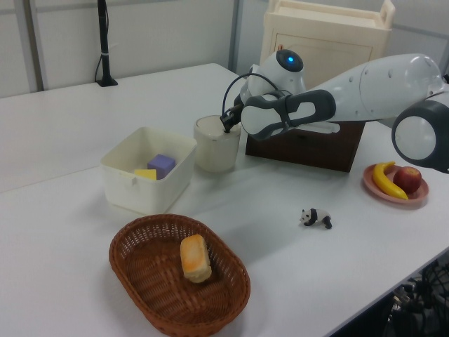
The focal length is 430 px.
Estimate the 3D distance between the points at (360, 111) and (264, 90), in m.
0.288
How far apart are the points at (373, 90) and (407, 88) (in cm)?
5.9
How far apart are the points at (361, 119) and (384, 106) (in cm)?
7.1
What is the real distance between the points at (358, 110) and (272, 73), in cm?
25.3
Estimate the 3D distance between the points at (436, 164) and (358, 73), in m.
0.229
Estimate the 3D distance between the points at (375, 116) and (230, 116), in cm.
46.6
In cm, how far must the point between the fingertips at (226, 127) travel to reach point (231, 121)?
5.0
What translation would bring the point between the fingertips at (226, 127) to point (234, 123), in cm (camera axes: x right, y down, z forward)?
2.1, -0.5, -6.9
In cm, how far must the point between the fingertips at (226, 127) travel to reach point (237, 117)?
10.6
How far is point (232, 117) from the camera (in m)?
1.162
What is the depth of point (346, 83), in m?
0.792
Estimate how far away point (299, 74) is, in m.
0.969
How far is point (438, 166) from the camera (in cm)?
64.3
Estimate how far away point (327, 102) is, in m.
0.804
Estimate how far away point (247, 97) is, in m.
1.073
